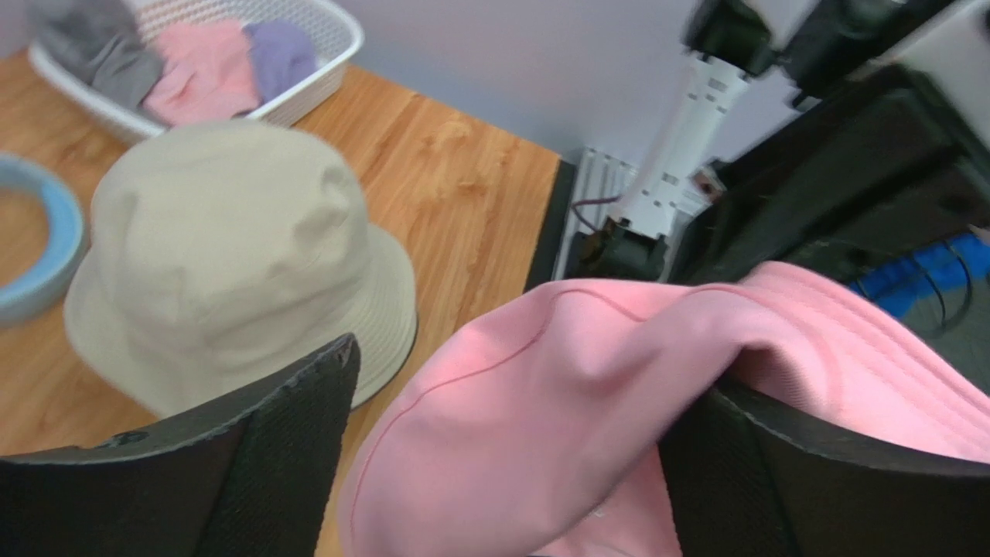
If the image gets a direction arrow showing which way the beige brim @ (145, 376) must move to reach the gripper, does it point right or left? right
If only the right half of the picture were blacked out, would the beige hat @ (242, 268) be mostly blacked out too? no
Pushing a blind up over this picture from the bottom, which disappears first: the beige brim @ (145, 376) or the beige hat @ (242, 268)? the beige brim
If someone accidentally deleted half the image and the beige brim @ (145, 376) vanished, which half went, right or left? left
